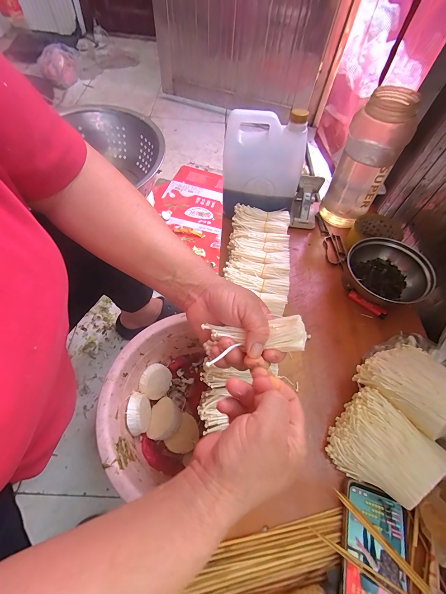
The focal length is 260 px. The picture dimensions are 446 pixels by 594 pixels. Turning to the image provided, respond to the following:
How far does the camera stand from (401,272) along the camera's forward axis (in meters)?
0.526

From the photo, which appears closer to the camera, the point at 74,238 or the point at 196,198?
the point at 74,238

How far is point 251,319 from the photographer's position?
0.856 ft

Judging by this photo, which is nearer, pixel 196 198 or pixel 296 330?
pixel 296 330

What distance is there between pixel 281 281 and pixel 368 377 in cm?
20.7

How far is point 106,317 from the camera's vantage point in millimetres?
784

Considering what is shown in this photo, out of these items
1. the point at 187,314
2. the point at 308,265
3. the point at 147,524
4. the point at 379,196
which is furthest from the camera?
the point at 379,196

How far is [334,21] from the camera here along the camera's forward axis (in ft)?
4.125

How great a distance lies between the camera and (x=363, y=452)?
344mm

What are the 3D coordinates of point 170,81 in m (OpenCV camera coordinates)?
(-0.293, -1.197, 1.457)

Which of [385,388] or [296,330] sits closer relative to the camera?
[296,330]

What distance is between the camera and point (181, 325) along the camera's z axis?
62.5cm

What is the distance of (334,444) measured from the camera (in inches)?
14.57

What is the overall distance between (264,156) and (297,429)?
1.624 feet

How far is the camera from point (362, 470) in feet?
1.138

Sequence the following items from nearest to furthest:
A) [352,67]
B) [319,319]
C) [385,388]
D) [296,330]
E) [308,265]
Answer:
[296,330], [385,388], [319,319], [308,265], [352,67]

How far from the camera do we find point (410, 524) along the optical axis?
33.7 cm

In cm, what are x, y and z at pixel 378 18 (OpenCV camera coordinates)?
(71.0, -126.9, 119.6)

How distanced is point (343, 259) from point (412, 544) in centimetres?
46.2

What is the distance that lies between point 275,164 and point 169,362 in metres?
0.535

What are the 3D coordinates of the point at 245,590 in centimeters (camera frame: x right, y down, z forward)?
(2.7, 34.4, 30.7)

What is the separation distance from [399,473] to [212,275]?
32.8cm

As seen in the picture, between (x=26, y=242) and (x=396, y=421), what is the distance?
1.496 feet
